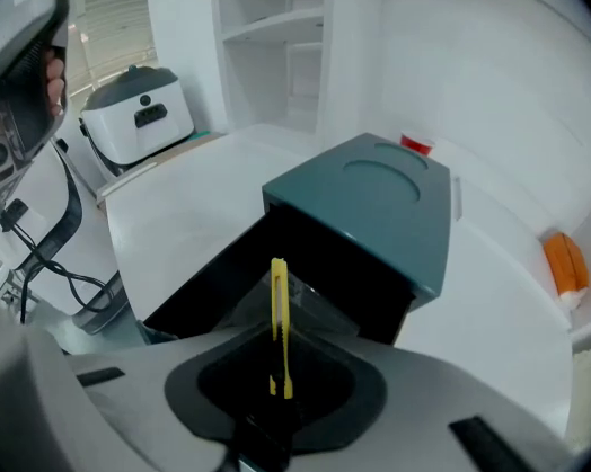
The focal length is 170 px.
Prompt: Could you estimate how far the teal box at (376, 214) is from the camera?
Response: 0.122 meters

Prompt: Give the depth of the surface at (309, 139) relative to the camera.
Response: 0.374 meters

Prompt: Tell me whether the surface at (346, 172) is closer to the camera than the surface at (424, 115). Yes or no?
Response: yes

Prompt: In terms of depth, which comes first from the camera: the surface at (221, 124) or the surface at (186, 242)?
Response: the surface at (186, 242)

Prompt: Pick the nearer of the surface at (126, 234) and the surface at (287, 193).
Response: the surface at (287, 193)

Prompt: Determine the distance from the surface at (309, 139) to the teal box at (376, 214).
Response: 0.332 meters

